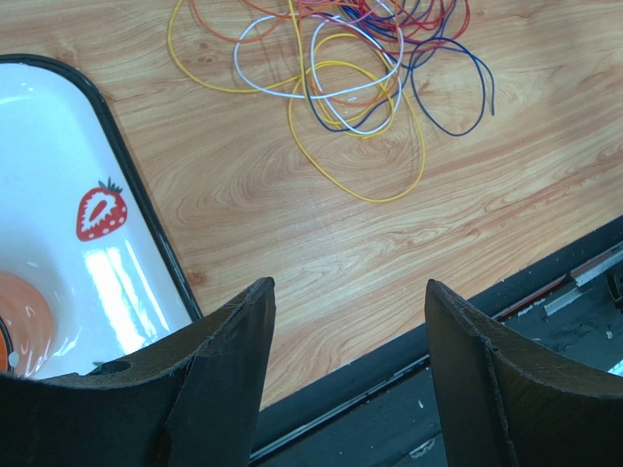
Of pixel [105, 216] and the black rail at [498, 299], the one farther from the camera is the black rail at [498, 299].
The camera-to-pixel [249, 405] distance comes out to 11.3 cm.
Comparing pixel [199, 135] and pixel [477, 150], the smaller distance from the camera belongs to pixel [199, 135].
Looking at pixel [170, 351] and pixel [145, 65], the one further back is pixel [145, 65].
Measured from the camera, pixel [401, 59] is 37.5 cm away.
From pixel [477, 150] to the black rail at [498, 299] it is 15.3 cm.
